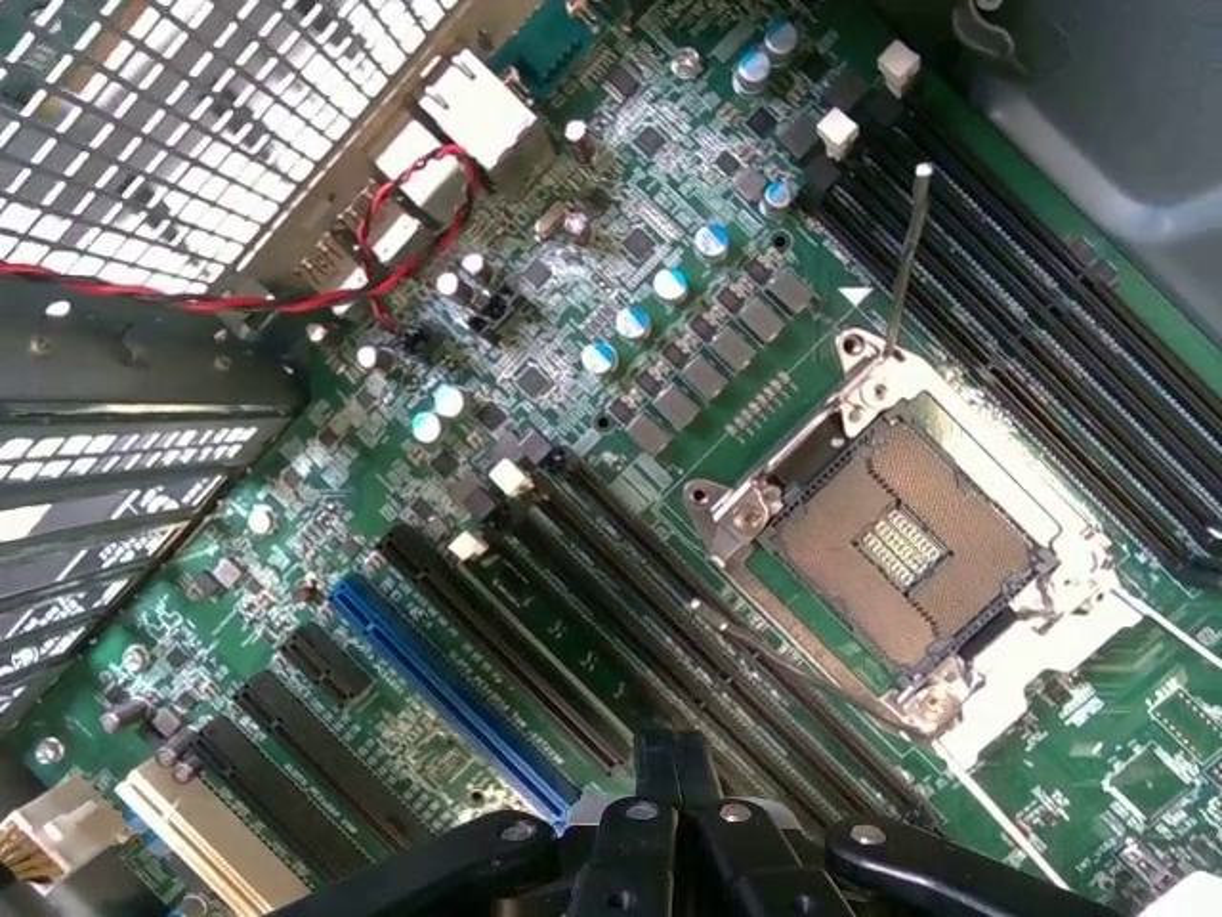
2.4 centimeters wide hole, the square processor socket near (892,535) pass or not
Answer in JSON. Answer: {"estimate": false}
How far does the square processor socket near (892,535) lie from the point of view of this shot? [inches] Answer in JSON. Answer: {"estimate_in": 7.9}
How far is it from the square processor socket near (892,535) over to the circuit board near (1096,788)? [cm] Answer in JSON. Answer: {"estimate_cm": 8.9}
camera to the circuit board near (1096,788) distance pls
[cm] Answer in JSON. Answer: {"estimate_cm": 20.1}
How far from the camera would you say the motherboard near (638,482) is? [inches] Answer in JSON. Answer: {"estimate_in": 8.1}
